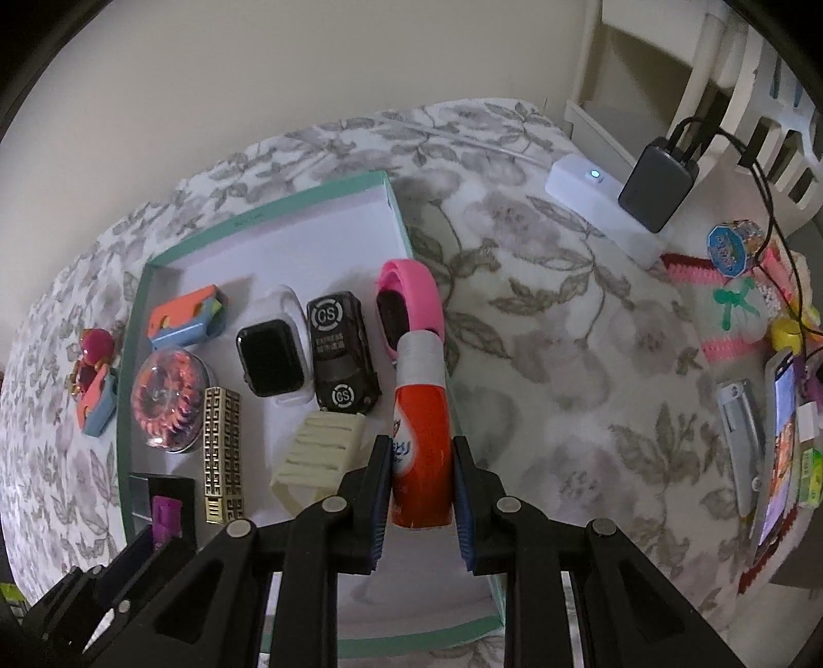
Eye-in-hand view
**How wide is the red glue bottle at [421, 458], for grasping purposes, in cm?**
About 2.1 cm

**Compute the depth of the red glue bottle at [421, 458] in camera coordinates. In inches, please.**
About 4.1 in

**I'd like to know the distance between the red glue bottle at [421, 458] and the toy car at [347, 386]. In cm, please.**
About 6.9 cm

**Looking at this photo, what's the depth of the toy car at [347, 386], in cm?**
About 15.9 cm

